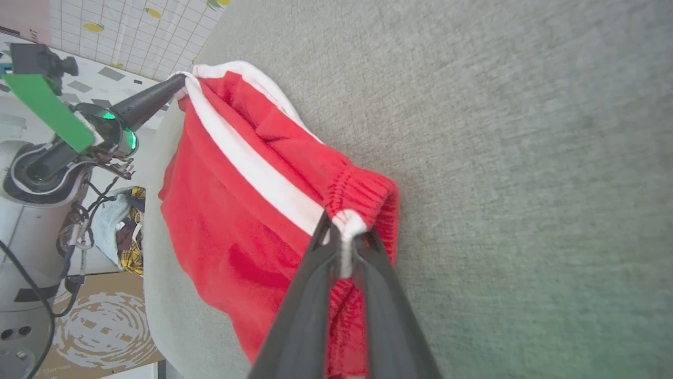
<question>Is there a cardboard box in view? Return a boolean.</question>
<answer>True</answer>
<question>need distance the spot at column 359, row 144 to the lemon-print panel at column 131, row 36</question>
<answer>About 116.3 cm.</answer>
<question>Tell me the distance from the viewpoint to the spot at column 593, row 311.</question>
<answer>About 6.7 cm.</answer>
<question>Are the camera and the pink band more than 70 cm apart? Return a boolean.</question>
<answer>Not found.</answer>
